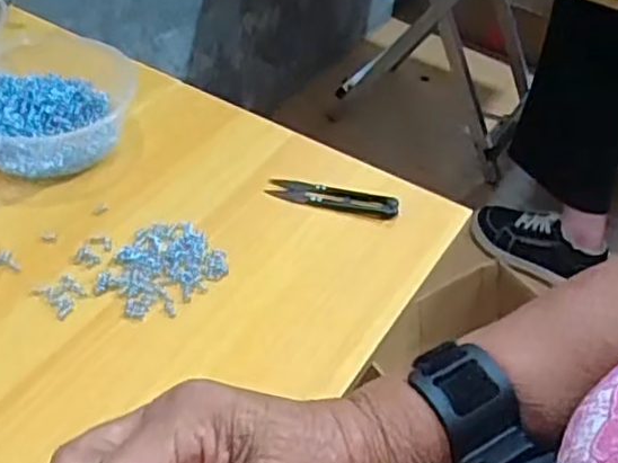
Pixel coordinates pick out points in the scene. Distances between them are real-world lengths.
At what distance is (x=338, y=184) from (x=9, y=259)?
0.815 ft

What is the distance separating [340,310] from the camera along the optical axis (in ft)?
1.678

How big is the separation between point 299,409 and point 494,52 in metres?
1.552

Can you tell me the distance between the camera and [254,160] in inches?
24.06

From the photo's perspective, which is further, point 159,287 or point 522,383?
point 159,287

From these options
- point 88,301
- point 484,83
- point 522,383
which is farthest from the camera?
point 484,83

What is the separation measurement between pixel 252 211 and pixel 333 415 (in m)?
0.292

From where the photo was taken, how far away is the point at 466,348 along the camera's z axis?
1.072 ft

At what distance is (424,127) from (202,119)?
1.218 metres

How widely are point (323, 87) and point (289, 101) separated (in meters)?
0.115

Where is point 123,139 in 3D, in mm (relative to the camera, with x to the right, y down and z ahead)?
(-155, -77, 619)

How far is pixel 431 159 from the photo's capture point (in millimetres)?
1885

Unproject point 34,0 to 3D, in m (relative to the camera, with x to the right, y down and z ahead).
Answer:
(-0.331, -0.279, 0.890)

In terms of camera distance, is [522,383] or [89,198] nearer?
[522,383]

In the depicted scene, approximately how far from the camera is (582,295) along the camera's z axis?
1.108ft

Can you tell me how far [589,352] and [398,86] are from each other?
4.582 feet

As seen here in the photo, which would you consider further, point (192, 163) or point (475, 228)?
point (475, 228)

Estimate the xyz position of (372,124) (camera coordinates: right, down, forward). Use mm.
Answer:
(152, -256, 1753)

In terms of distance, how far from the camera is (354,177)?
0.598 meters

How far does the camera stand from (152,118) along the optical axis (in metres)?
0.643

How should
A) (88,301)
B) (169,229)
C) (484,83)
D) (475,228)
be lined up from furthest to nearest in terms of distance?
(484,83) > (475,228) > (169,229) > (88,301)

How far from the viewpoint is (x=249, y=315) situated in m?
0.505

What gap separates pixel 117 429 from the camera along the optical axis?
0.288 m
